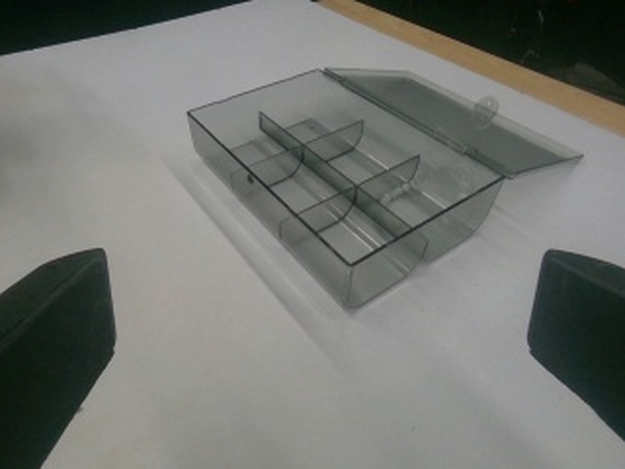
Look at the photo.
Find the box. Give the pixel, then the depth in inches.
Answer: 348,192, 11 inches
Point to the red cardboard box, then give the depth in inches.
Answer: I can't tell, because I don't see any red cardboard box.
